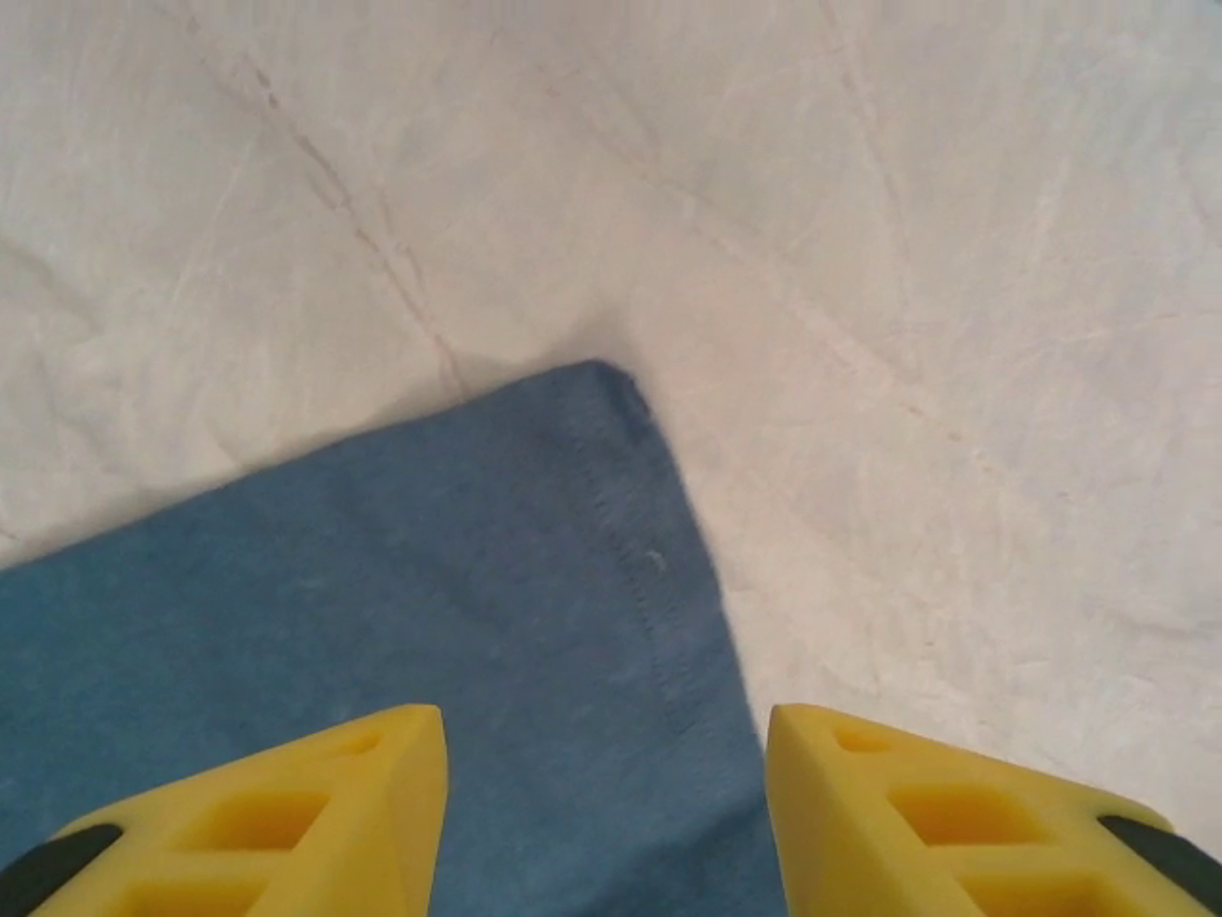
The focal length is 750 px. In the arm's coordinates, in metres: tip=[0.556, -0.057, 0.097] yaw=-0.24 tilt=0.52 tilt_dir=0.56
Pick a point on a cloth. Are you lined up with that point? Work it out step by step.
Cloth: at (493, 558)
Spot straight below the gripper: (482, 602)
Gap right in the image: about 0.002 m
Gap up in the image: about 0.009 m
Image right, in the arm's axes = (cos(yaw), sin(yaw)) = (cos(-0.24), sin(-0.24)) = (0.971, -0.238)
Image up, in the arm's axes = (-sin(yaw), cos(yaw)) = (0.238, 0.971)
Move = gap right * image right + gap up * image up = 0.002 * (0.971, -0.238) + 0.009 * (0.238, 0.971) = (0.004, 0.008) m
New position = tip + move = (0.556, -0.057) + (0.004, 0.008) = (0.560, -0.049) m
Distance to move = sqrt(0.004^2 + 0.008^2) = 0.009 m
Lined up (within 0.02 m)? 0.009 < 0.02, so yes
